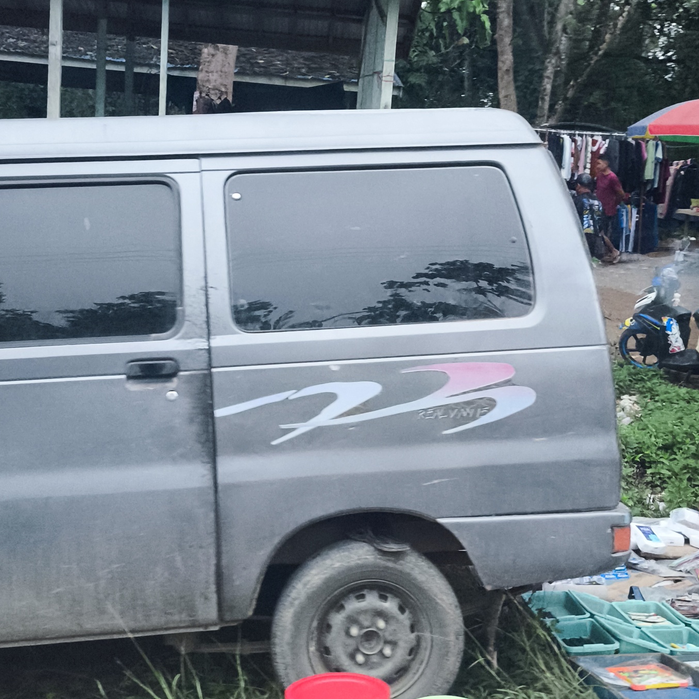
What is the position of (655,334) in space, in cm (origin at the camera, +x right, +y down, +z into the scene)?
(292, -14, 974)

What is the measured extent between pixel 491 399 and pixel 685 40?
66.3ft

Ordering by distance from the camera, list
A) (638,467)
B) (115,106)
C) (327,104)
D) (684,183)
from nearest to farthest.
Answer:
(638,467)
(327,104)
(115,106)
(684,183)

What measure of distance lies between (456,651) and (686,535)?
2890 mm

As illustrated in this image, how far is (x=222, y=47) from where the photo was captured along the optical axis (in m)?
12.9

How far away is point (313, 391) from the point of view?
337 cm

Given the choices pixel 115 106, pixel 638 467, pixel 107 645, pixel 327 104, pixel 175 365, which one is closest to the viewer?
pixel 175 365

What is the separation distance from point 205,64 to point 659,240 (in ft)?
33.0

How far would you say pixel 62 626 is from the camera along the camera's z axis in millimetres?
3380

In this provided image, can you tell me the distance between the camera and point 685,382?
384 inches

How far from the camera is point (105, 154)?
340 cm

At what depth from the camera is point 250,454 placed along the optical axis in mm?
3378

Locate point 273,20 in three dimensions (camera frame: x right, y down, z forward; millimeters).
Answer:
(-694, -2994, 9237)

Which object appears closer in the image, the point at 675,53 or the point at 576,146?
the point at 576,146

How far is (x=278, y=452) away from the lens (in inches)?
133

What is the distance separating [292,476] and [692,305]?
7.52 m

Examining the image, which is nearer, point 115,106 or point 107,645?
point 107,645

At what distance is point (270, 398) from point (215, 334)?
0.90ft

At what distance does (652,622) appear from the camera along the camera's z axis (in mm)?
4583

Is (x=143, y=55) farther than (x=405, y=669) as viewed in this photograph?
Yes

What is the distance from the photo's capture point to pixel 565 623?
4.42 m

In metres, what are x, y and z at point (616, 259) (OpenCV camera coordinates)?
(4.42, -1.49, 16.83)

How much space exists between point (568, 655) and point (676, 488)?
2995 mm
